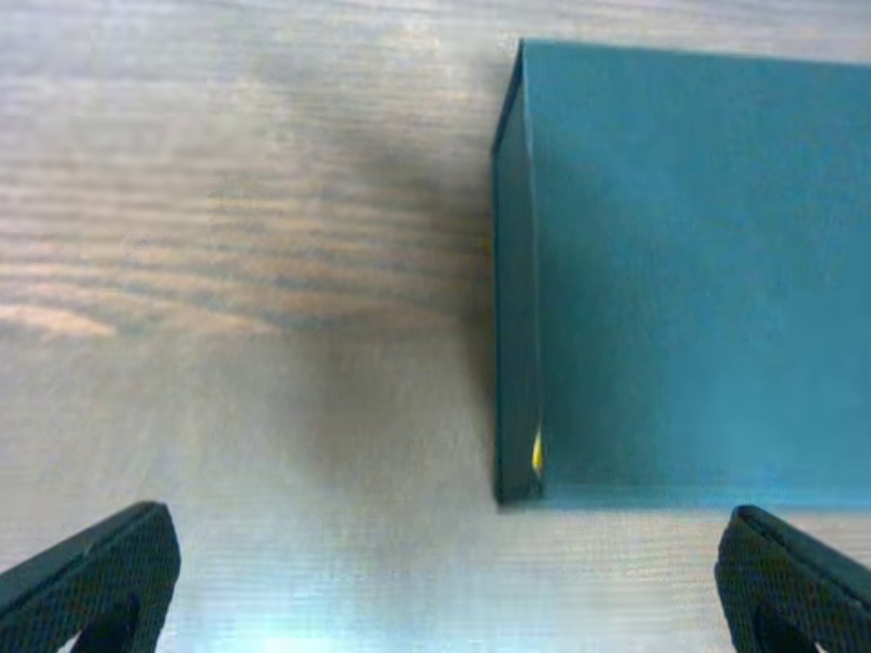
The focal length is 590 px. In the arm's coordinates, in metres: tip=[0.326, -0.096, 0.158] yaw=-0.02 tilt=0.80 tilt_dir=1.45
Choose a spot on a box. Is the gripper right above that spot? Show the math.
Box: pixel (759, 224)
Going straight down, the gripper lands at: (400, 536)
Error right in the picture ≈ 0.127 m
Error up in the picture ≈ 0.111 m
Picture right, in the arm's axes = (cos(yaw), sin(yaw)) = (cos(-0.02), sin(-0.02)) = (1.000, -0.020)
Picture up, in the arm's axes = (-sin(yaw), cos(yaw)) = (0.020, 1.000)
Move = error right × picture right + error up × picture up = 0.127 × (1.000, -0.020) + 0.111 × (0.020, 1.000) = (0.129, 0.108) m
New position = tip + move = (0.326, -0.096) + (0.129, 0.108) = (0.455, 0.012) m
Length of the move = √(0.129² + 0.108²) = 0.168 m
Lined up (within 0.02 m)? 0.168 ≥ 0.02, so no
